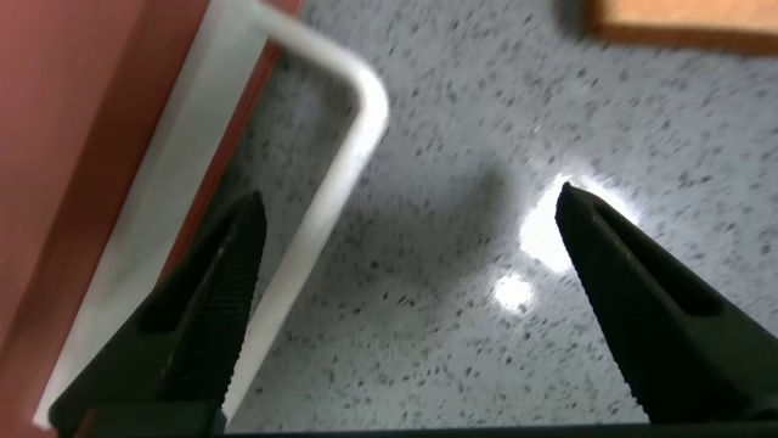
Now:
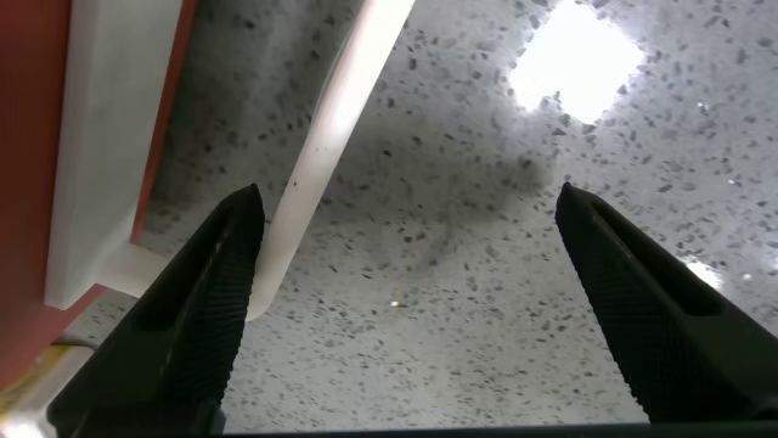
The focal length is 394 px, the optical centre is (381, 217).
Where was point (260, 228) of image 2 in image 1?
on the gripper
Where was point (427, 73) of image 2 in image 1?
[538, 342]
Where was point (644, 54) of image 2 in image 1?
hidden
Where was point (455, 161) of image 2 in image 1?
[556, 406]
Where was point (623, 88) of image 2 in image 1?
hidden
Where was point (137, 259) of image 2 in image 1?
out of view
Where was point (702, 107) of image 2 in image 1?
hidden
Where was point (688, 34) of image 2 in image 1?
hidden
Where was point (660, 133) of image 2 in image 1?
hidden
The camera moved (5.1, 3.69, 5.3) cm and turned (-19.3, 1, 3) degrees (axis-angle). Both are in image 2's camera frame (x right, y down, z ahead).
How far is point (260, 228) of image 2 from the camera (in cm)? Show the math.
Same point in image 1: it moves with the camera, so can't triangulate
Estimated depth ≈ 11.9 cm
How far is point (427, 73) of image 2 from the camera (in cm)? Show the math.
Same point in image 1: (538, 342)
Lens distortion: small
Without the rotation = (538, 342) rotated by (19.3, -1, -3) degrees = (526, 197)
Disparity in y = 197 − 73 = 124 px
Pixels from centre = 197 − 217 = -20 px
Depth = (focal length × move down − pixels from centre × move ahead) ÷ disparity = (394 × 3.69 − (-20) × 5.3) ÷ 124 = (1453.86 − (-106)) ÷ 124 = 1559.86 ÷ 124 = 12.6 cm
